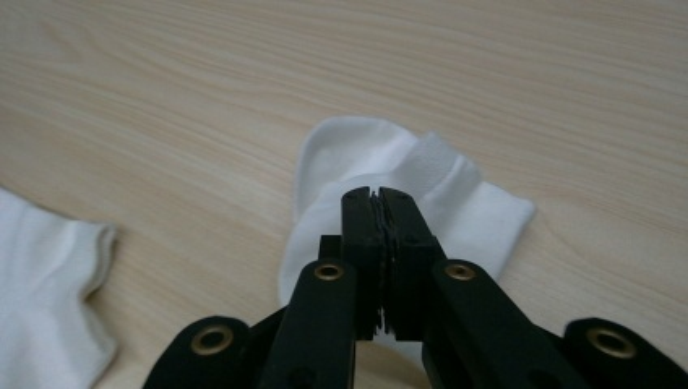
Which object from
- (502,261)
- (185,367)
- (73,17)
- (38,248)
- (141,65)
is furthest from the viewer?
(73,17)

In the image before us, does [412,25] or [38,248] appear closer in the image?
[38,248]

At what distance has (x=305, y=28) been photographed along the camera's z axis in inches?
9.48

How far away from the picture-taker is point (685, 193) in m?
0.161

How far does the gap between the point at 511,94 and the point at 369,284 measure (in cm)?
17.0

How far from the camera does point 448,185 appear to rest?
0.456ft

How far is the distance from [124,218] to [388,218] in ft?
0.471

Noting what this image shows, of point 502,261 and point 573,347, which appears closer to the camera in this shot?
point 573,347

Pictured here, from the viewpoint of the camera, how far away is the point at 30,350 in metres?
0.137

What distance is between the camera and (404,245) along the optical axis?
71 mm

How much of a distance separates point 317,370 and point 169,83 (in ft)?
0.724

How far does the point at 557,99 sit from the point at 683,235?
8.8cm

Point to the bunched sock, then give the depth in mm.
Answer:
(406,174), 140 mm

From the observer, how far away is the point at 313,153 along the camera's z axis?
0.516 feet

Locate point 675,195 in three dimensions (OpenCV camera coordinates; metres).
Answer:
(0.152, 0.001, 0.160)

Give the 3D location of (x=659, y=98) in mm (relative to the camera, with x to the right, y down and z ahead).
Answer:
(173, -53, 192)

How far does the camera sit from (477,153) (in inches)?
7.04

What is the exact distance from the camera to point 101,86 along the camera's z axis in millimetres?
219
